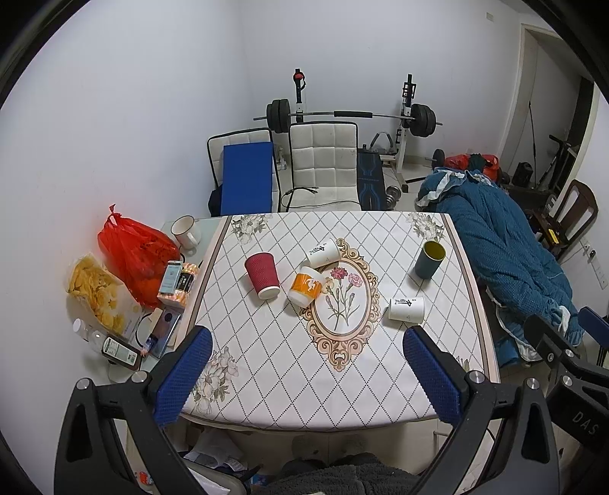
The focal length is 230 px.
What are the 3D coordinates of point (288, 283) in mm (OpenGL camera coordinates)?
(-50, -71, -672)

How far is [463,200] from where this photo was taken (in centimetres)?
143.8

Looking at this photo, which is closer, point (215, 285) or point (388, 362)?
point (388, 362)

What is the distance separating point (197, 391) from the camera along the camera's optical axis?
481 millimetres

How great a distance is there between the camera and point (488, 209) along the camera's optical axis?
1299mm

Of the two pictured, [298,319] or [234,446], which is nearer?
[298,319]

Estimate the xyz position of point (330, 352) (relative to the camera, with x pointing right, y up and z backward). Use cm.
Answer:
(6.0, -23.0, -53.8)

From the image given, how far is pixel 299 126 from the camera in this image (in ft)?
3.882

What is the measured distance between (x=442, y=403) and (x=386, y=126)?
2541mm

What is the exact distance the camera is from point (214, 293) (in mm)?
665

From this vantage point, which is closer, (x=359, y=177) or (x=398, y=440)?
(x=398, y=440)

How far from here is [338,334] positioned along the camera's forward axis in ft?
1.863

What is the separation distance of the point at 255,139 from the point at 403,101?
1.473 m

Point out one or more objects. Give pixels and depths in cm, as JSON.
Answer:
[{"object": "orange cup", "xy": [305, 286], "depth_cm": 58.1}, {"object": "red cup", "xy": [263, 276], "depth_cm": 61.1}, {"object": "red bag", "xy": [133, 251], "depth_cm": 56.9}]

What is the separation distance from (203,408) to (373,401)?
413mm

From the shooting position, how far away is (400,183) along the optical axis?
6.965 feet

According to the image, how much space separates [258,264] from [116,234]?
447 mm

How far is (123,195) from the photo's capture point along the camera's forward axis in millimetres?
623
